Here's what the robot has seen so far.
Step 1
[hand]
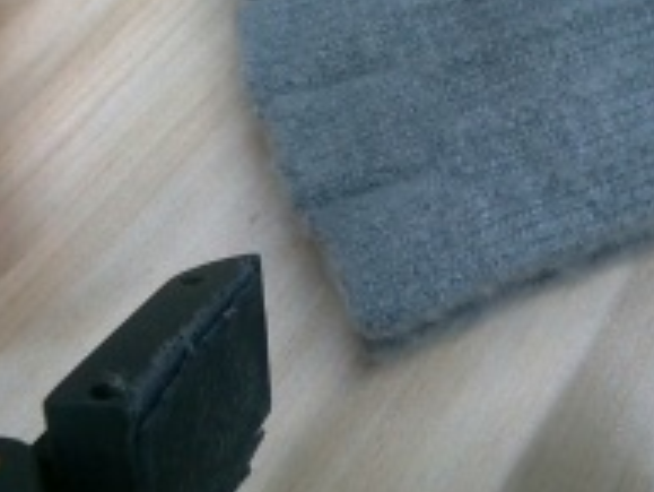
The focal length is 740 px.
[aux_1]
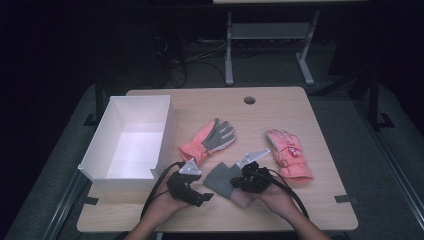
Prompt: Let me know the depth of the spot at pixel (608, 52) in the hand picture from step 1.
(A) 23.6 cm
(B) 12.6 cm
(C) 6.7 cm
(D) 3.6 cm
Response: B

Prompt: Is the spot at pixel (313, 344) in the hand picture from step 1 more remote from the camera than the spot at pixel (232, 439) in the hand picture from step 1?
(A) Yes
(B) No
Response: A

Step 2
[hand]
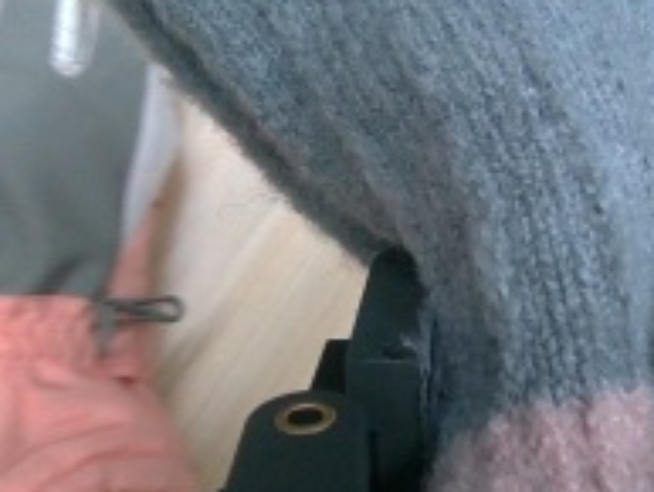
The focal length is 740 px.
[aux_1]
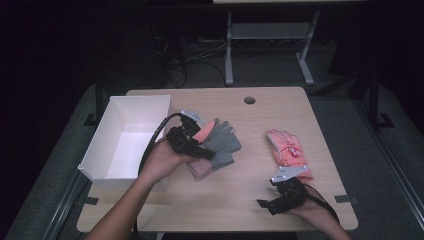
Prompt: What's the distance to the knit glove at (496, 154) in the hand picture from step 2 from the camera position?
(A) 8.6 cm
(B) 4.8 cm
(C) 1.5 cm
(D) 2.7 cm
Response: A

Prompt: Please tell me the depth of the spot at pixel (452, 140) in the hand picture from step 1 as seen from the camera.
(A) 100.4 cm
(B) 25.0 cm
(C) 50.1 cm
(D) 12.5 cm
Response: D

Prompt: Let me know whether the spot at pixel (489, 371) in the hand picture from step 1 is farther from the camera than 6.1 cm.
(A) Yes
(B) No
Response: A

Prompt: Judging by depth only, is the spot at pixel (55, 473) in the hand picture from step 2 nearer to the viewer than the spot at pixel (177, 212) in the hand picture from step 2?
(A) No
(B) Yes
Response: B

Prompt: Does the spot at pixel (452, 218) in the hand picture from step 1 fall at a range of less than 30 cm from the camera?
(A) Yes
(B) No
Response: A

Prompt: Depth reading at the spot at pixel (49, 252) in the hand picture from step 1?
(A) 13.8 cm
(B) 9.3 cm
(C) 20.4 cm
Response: A

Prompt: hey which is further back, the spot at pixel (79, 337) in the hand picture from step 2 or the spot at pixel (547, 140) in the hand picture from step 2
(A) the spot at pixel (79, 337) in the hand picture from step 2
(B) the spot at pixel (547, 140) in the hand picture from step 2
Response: A

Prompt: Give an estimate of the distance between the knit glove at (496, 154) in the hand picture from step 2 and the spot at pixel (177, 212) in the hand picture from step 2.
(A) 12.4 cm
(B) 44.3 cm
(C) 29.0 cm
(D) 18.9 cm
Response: D

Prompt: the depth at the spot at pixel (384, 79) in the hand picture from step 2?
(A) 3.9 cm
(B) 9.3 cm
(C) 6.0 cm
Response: B

